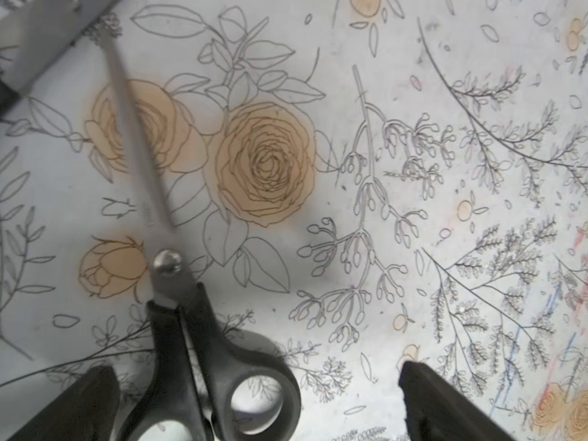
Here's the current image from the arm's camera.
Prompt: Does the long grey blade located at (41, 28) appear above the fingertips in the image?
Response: Yes.

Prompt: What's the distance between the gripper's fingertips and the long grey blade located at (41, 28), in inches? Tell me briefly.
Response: About 4.2 inches straight-line.

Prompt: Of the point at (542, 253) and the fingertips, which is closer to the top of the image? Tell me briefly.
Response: The point at (542, 253) is nearer the top of the image than the fingertips.

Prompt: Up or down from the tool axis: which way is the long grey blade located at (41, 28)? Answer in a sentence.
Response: It's up.

